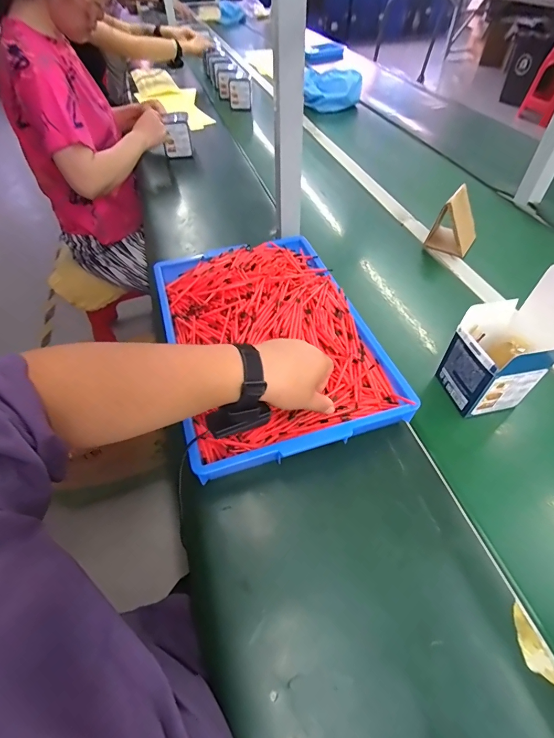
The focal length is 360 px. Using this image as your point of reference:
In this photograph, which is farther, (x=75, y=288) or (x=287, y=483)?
(x=75, y=288)

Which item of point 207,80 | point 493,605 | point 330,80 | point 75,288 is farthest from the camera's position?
point 207,80

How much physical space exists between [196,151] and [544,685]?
4.471 ft

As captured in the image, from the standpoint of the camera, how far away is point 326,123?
1.465 metres

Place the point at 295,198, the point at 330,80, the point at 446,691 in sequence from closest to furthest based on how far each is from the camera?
the point at 446,691 < the point at 295,198 < the point at 330,80

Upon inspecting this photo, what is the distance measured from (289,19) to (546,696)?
32.71 inches

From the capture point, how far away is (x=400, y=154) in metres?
1.497

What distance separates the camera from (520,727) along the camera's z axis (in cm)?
30.2

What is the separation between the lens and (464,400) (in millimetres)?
491

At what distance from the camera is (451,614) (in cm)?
35.4

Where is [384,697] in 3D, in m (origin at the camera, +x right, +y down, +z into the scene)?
(0.093, 0.283, 0.313)

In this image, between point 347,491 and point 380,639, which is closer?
point 380,639

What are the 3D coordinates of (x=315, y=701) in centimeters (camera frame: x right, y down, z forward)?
(3.3, 28.5, 31.1)

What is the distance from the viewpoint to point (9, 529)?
231 millimetres

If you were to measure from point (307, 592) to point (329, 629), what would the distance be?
0.036 meters

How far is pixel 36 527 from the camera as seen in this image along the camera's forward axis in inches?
9.97

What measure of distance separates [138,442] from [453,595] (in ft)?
2.748

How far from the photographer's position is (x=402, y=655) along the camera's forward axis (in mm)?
333

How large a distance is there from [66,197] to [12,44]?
0.331 m

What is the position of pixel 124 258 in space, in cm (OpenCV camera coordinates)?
(-45.7, -33.2, 108.8)

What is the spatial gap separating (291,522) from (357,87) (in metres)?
1.571

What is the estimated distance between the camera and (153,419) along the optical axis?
36.3 centimetres
